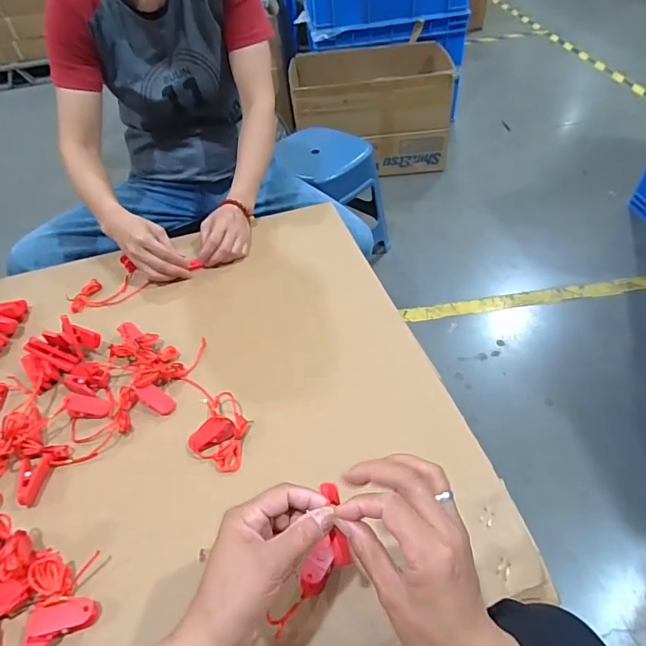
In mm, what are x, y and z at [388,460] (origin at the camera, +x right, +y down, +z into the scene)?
(47, 99, 318)

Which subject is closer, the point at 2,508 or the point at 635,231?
the point at 2,508

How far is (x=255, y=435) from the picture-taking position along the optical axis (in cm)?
49.1

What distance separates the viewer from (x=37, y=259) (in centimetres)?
76.4

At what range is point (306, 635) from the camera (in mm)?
366

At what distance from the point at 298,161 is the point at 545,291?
2.373 ft

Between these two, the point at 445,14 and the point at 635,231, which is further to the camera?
the point at 445,14

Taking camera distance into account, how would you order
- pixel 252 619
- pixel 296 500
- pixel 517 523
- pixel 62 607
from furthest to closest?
1. pixel 517 523
2. pixel 62 607
3. pixel 296 500
4. pixel 252 619

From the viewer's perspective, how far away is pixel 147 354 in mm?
551

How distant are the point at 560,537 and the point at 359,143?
3.298ft

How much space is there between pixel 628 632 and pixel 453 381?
520 mm

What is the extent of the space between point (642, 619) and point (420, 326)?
0.69m

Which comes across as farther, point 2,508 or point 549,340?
point 549,340

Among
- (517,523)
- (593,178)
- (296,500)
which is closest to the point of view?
(296,500)

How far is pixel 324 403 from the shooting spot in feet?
1.71

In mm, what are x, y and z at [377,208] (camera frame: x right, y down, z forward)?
(153, -320, 1246)

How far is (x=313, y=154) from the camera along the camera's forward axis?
116.4 centimetres

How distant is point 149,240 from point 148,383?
0.23 metres

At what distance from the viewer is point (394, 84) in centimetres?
146.8

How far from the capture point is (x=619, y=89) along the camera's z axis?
2030 mm

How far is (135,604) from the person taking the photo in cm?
38.3

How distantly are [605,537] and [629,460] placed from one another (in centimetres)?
18.1

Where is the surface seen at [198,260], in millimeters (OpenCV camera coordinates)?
(-193, -97, 690)
